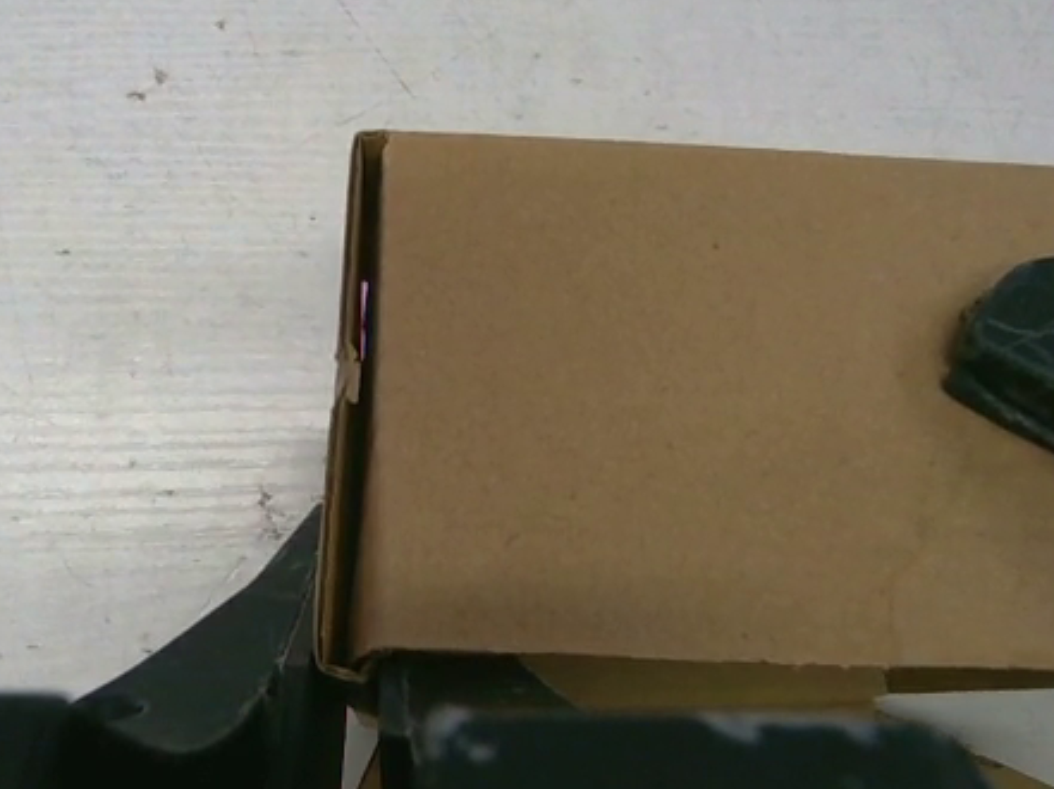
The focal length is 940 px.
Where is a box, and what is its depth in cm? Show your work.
Location: (648, 433)
Endpoints: (335, 410), (1034, 445)
Span in the image = sqrt((1034 - 335)**2 + (445 - 410)**2) = 700 px
Actual span ~ 7.4 cm
Depth = focal length * actual span / span in the image = 940 * 7.4 / 700 = 9.9 cm
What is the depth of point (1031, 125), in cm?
24.2
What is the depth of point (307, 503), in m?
0.196
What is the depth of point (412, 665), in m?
0.087
